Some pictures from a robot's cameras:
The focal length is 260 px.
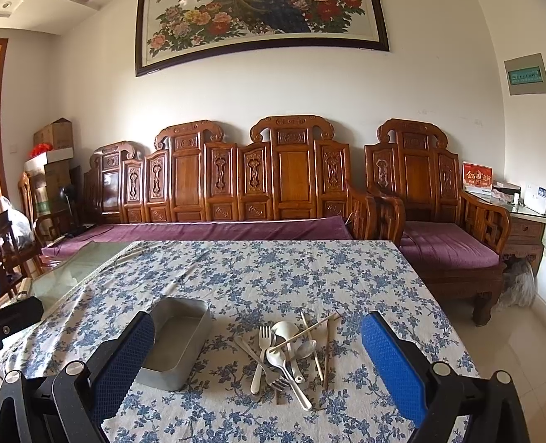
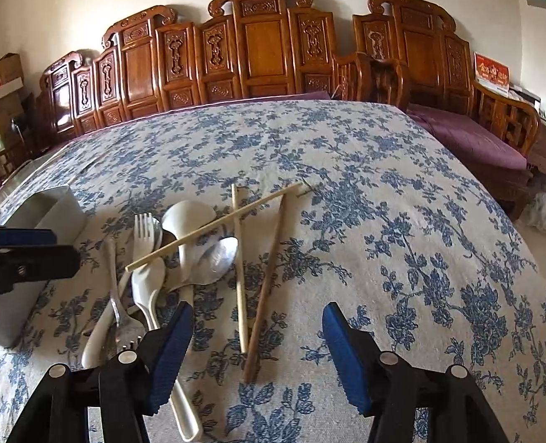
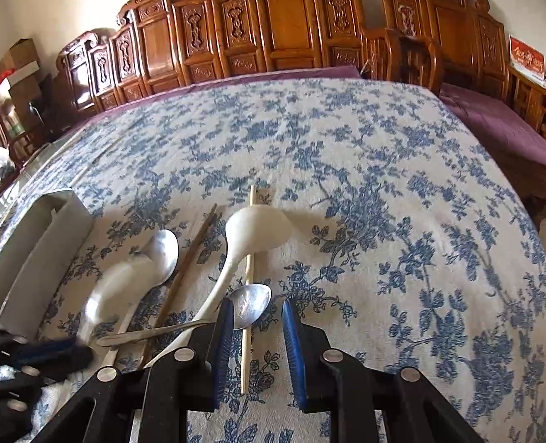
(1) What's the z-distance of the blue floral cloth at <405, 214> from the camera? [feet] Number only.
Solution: 0.7
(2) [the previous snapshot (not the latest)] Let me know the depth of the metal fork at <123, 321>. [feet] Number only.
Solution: 0.5
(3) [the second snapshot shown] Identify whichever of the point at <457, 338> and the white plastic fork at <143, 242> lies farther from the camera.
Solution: white plastic fork at <143, 242>
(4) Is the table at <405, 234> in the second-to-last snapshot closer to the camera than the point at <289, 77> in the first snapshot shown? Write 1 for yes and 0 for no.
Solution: 1
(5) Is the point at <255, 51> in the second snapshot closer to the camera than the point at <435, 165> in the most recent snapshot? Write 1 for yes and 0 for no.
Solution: 0
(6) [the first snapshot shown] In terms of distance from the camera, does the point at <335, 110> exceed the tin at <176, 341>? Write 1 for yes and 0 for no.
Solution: 1
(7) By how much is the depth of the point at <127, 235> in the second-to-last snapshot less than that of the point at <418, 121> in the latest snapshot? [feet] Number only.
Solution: 0.4
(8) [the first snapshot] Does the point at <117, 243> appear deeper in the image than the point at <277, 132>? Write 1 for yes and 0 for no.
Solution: 0
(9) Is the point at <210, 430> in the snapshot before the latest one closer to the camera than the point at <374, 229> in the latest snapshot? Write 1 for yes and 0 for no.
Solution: 1
